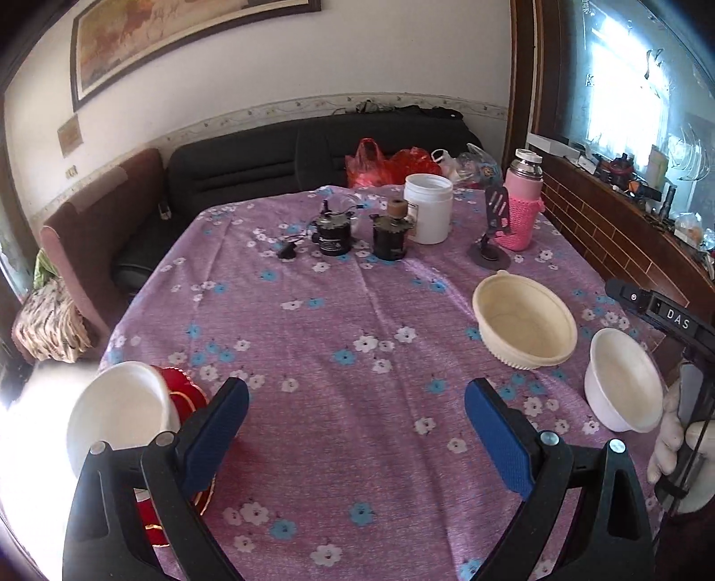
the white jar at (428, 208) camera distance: 0.420 m.
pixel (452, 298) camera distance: 0.369 m.
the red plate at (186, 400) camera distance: 0.234 m.
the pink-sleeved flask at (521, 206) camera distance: 0.388 m.
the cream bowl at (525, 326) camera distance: 0.326 m.
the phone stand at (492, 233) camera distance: 0.398 m.
